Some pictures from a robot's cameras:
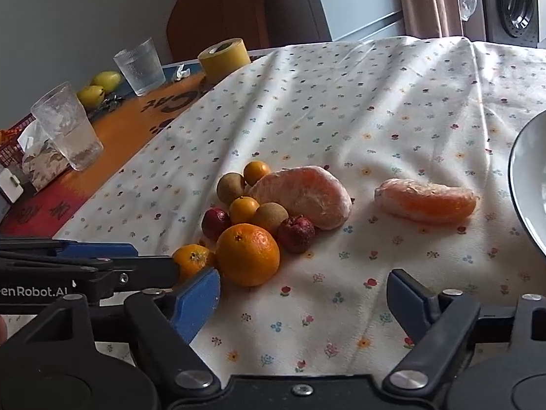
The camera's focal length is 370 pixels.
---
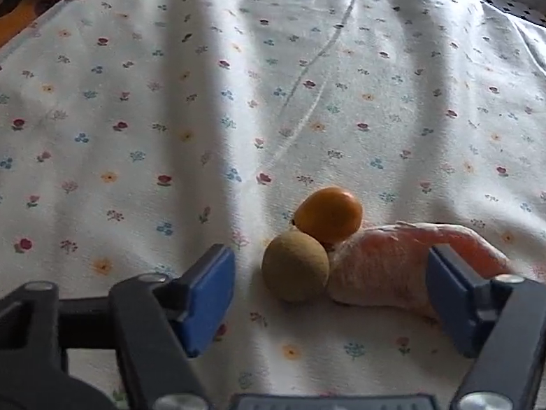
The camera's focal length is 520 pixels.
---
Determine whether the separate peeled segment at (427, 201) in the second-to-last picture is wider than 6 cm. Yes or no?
no

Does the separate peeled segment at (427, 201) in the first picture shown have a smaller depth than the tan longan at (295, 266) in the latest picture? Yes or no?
no

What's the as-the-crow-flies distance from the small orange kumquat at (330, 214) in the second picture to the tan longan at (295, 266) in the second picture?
3.4 cm

